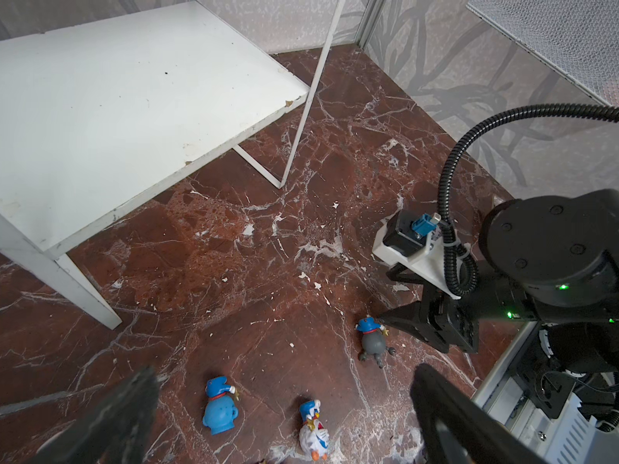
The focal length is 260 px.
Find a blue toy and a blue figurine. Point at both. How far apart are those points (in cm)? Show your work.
Blue toy: pixel (313, 434), depth ≈ 26.0 cm
Blue figurine: pixel (220, 413), depth ≈ 25.3 cm
Offset across the image ≈ 9.4 cm
Depth offset = 26.0 - 25.3 = 0.7 cm
Straight-line distance = √(offset across the image² + depth offset²) = √(9.4² + 0.7²) = 9.4 cm
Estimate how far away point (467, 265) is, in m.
0.253
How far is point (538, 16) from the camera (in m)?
0.469
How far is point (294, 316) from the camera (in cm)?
34.0
